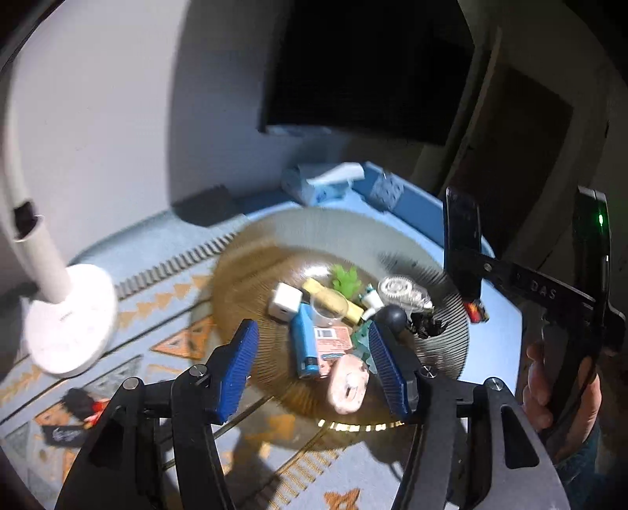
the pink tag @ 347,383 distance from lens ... 16.6cm.
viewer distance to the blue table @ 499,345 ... 29.4cm.
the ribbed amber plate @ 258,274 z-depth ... 29.6cm.
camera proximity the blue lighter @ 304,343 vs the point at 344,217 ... The blue lighter @ 304,343.
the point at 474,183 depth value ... 137.2cm.
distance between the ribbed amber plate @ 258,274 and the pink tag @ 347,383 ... 17.8cm.
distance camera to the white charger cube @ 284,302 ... 24.3cm.
